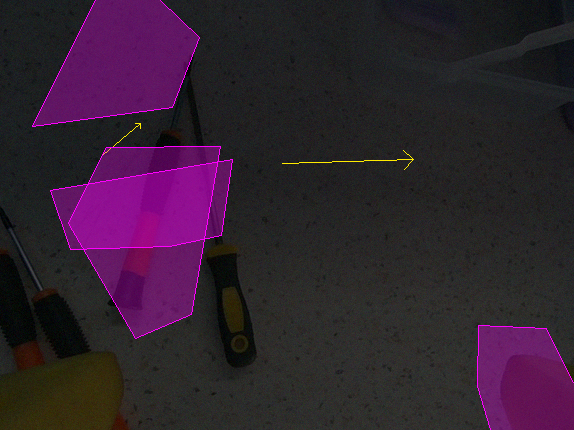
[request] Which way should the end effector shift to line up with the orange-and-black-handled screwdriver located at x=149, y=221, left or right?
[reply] Left.
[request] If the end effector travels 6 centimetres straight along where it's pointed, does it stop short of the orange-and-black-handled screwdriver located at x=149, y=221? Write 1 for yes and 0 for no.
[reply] 1
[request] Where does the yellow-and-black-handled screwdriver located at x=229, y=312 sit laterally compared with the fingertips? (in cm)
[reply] 4.0 centimetres to the left.
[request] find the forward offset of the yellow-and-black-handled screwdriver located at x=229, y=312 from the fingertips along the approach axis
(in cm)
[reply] 8.0 centimetres.
